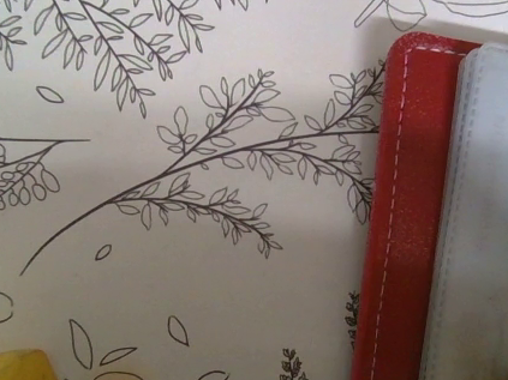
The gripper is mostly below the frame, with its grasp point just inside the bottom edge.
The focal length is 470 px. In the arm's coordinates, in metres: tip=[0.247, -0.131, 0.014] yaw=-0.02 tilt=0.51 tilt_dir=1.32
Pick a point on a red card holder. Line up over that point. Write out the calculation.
Red card holder: pixel (390, 266)
Spot straight below the gripper: (275, 359)
Error right in the picture ~ 0.024 m
Error up in the picture ~ 0.018 m
Picture right, in the arm's axes = (cos(yaw), sin(yaw)) = (cos(-0.02), sin(-0.02)) = (1.000, -0.020)
Picture up, in the arm's axes = (-sin(yaw), cos(yaw)) = (0.020, 1.000)
Move = error right * picture right + error up * picture up = 0.024 * (1.000, -0.020) + 0.018 * (0.020, 1.000) = (0.024, 0.018) m
Target = tip + move = (0.247, -0.131) + (0.024, 0.018) = (0.271, -0.113) m
Length of the move = sqrt(0.024**2 + 0.018**2) = 0.030 m
Lined up before the move (within 0.02 m)? 0.030 >= 0.02, so no
